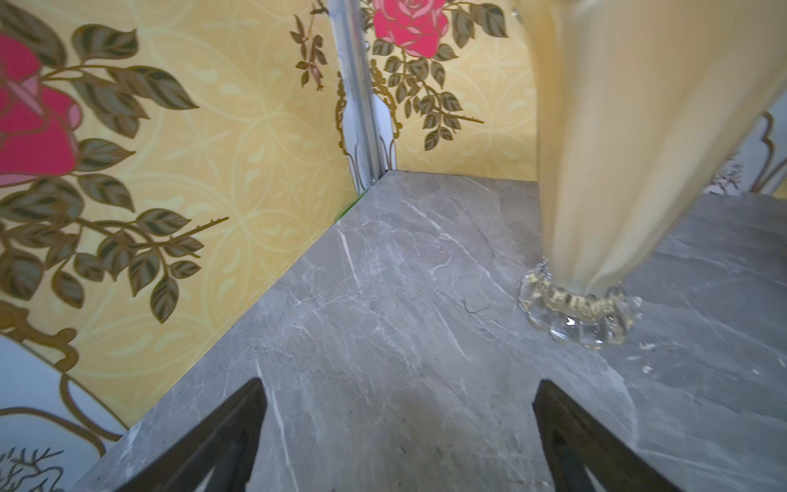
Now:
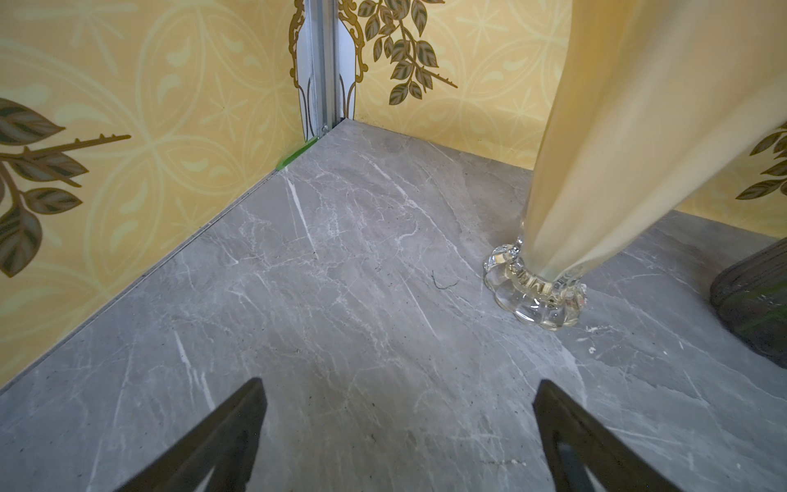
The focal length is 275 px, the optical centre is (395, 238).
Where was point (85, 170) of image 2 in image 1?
[202, 245]
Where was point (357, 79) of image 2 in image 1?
[394, 136]
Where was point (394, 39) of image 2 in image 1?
[420, 97]
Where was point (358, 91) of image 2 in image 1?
[397, 145]
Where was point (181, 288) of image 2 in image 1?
[261, 325]
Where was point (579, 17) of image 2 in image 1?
[532, 61]
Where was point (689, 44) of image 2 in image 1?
[608, 69]
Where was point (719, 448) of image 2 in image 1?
out of view
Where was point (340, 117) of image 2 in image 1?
[384, 170]
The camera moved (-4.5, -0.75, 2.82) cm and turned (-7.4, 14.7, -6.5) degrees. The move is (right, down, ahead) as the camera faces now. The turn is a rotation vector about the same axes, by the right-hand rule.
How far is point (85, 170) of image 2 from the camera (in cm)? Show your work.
Match in image 1: (202, 245)
Lens distortion: small
Corrected for the turn = (202, 245) rotated by (7.4, -14.7, 6.5) degrees = (69, 173)
Shift in x = 69 - 85 = -16 px
Pixels from centre = 69 - 395 = -326 px
Depth = (focal length * move right - pixels from centre * move ahead) / shift = (275 * (-4.5) - (-326) * 2.82) / (-16) = (-1237.5 - (-919.32)) / (-16) = -318.18 / (-16) = 19.9 cm
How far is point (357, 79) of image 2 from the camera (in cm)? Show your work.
Match in image 1: (394, 136)
Lens distortion: small, but non-square pixels can throw off triangulation
Depth by eye: about 47.7 cm
